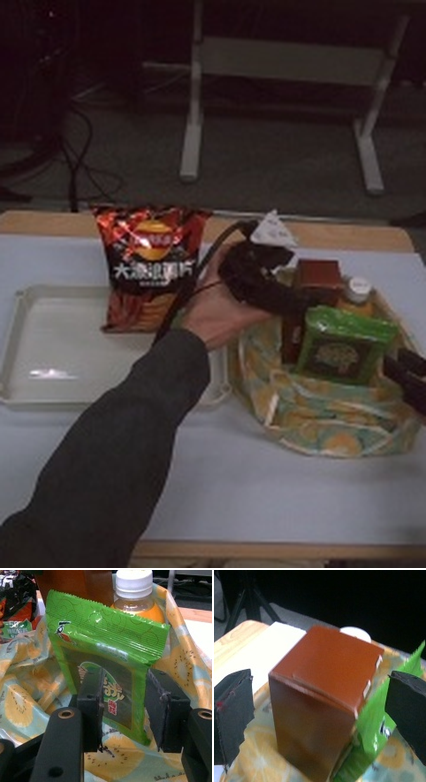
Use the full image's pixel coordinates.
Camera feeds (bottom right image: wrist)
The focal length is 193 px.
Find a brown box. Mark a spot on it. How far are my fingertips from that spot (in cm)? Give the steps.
Where the fingertips would meet: pixel (318, 688), depth: about 11.4 cm
Brown box: pixel (323, 702), depth: about 8.9 cm
Ahead = object depth - fingertip depth = 8.9 - 11.4 = -2.5 cm
Right of the fingertips: about 0.0 cm
Down from the fingertips: about 0.5 cm
Straight-line distance = sqrt(ahead^2 + right^2 + down^2) = sqrt((-2.5)^2 + 0.0^2 + 0.5^2) = 2.5 cm
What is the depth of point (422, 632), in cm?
101.7
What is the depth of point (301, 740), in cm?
12.3
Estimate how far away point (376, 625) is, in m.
1.136
